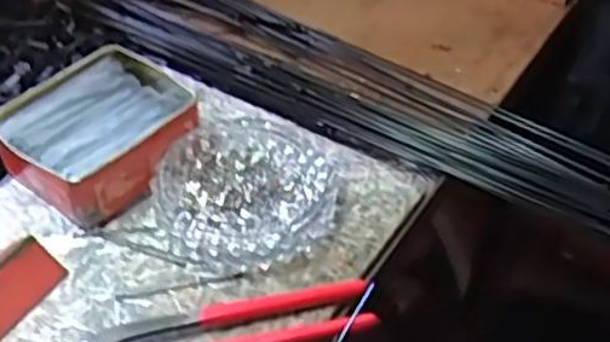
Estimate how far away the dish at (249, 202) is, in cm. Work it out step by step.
Endpoints: (154, 183), (342, 183)
True span ≈ 13.2 cm
Span in the image = 342 − 154 = 188 px
Focal length ≈ 760 px
Distance from the camera = focal length × true span ÷ span in the image = 760 × 13.2 ÷ 188 = 53.4 cm
